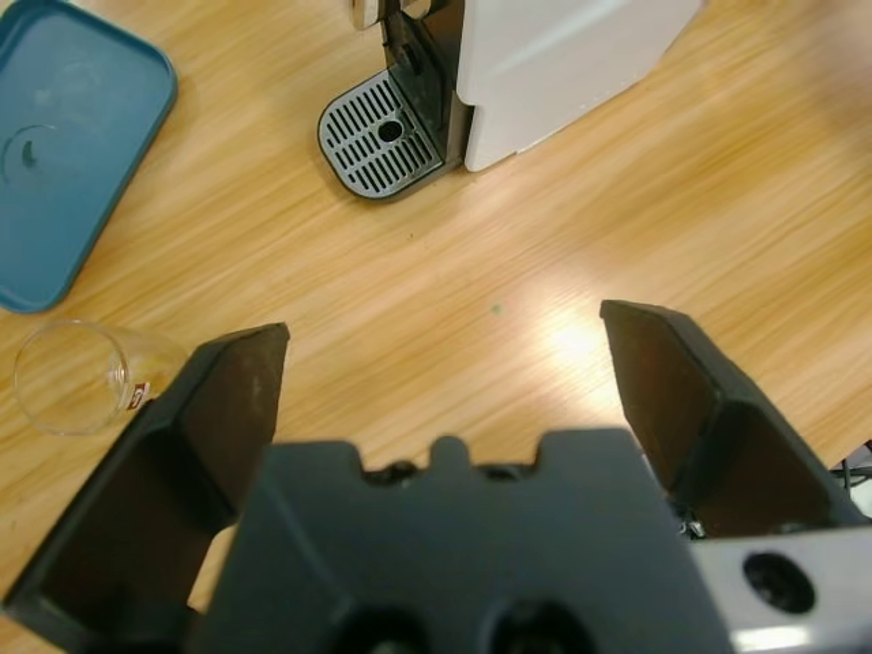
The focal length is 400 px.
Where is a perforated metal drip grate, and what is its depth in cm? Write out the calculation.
Location: (376, 146)
Opposite edges: (345, 94), (404, 188)
Size in the image = sqrt((404 - 345)^2 + (188 - 94)^2) = 111 px
Actual size: about 8.3 cm
Depth = focal length * actual size / size in the image = 400 * 8.3 / 111 = 29.9 cm
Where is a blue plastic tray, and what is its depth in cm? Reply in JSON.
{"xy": [86, 89], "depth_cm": 31.7}
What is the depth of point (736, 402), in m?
0.070
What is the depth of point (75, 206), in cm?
31.8
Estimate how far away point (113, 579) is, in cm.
6.1
